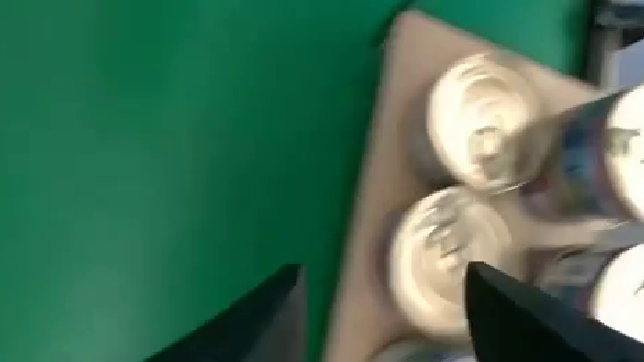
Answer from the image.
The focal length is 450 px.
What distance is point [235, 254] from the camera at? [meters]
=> 0.301
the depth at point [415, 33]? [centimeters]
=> 30.9
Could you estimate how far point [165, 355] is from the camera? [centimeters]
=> 6.3
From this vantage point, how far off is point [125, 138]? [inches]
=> 11.5
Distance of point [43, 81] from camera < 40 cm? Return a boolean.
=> true
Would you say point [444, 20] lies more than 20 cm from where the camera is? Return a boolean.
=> true
